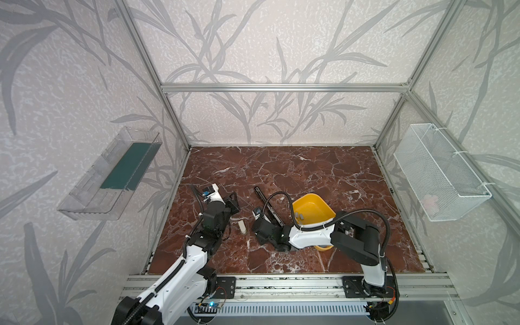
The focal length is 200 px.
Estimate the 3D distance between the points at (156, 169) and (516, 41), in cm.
137.9
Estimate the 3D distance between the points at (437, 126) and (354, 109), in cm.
39.2
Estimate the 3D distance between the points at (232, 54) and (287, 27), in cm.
25.6
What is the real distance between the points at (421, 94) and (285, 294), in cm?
104.1
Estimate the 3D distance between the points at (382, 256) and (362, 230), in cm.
10.2
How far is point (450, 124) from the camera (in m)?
0.775
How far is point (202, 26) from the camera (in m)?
0.785
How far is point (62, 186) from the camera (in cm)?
54.2
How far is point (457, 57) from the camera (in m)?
0.741
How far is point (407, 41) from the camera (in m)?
0.834
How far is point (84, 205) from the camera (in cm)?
60.2
